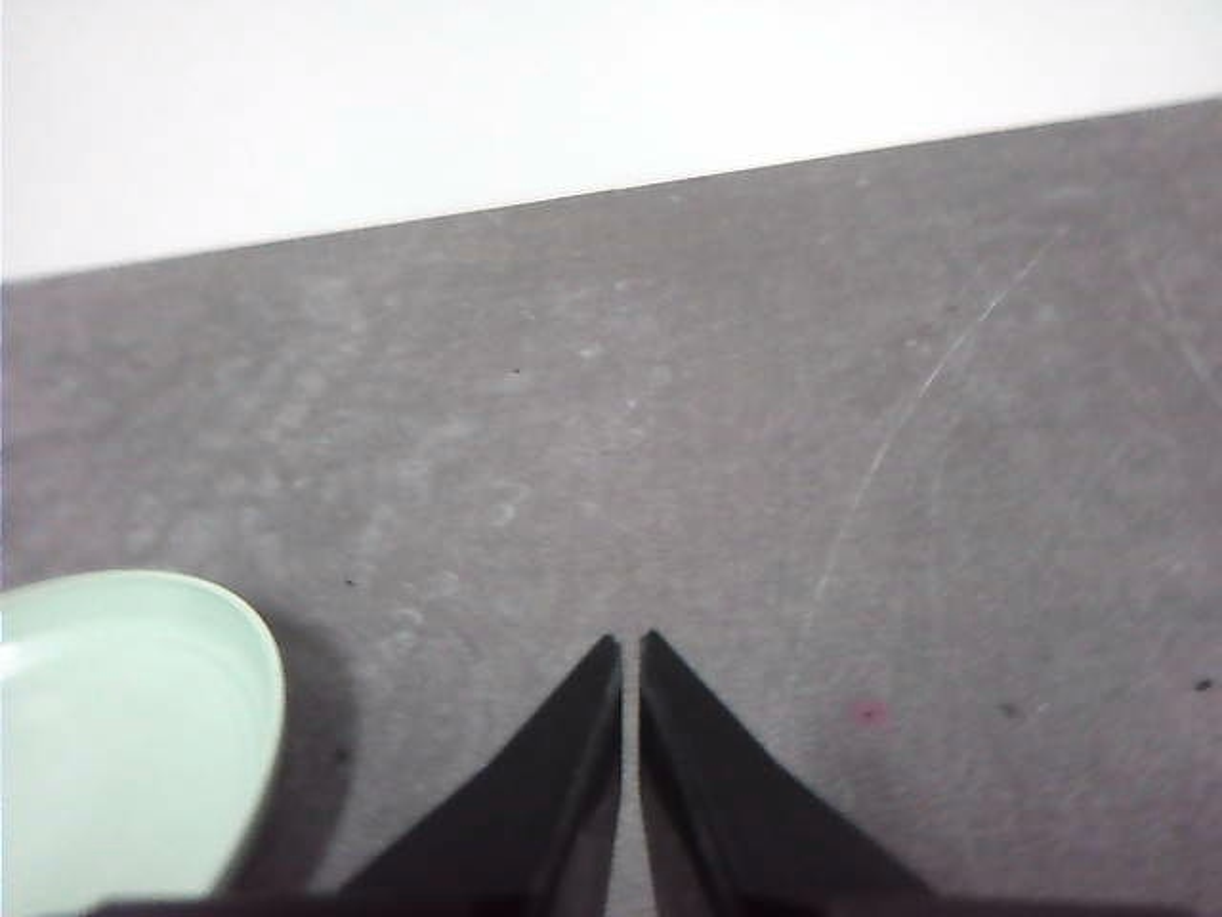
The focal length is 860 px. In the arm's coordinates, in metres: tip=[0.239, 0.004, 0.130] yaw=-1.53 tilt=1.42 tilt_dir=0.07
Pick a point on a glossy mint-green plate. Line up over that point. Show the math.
Glossy mint-green plate: at (142, 679)
Spot straight below the gripper: below the image
Gap right in the image ≈ -0.195 m
Gap up in the image ≈ 0.134 m
Image right, in the arm's axes = (cos(yaw), sin(yaw)) = (cos(-1.53), sin(-1.53)) = (0.041, -0.999)
Image up, in the arm's axes = (-sin(yaw), cos(yaw)) = (0.999, 0.041)
Move = gap right × image right + gap up × image up = -0.195 × (0.041, -0.999) + 0.134 × (0.999, 0.041) = (0.126, 0.200) m
Goal = tip + move = (0.239, 0.004) + (0.126, 0.200) = (0.365, 0.204) m
Distance to move = √(0.126² + 0.200²) = 0.236 m
Lined up before the move (within 0.02 m)? 0.236 ≥ 0.02, so no
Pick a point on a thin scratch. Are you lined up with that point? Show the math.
Thin scratch: at (1033, 262)
Spot straight below the gripper: below the image
Gap right in the image ≈ 0.206 m
Gap up in the image ≈ 0.368 m
Image right, in the arm's axes = (cos(yaw), sin(yaw)) = (cos(-1.53), sin(-1.53)) = (0.041, -0.999)
Image up, in the arm's axes = (-sin(yaw), cos(yaw)) = (0.999, 0.041)
Move = gap right × image right + gap up × image up = 0.206 × (0.041, -0.999) + 0.368 × (0.999, 0.041) = (0.376, -0.191) m
Goal = tip + move = (0.239, 0.004) + (0.376, -0.191) = (0.615, -0.187) m
Distance to move = √(0.376² + (-0.191)²) = 0.422 m
Lined up (within 0.02 m)? 0.422 ≥ 0.02, so no
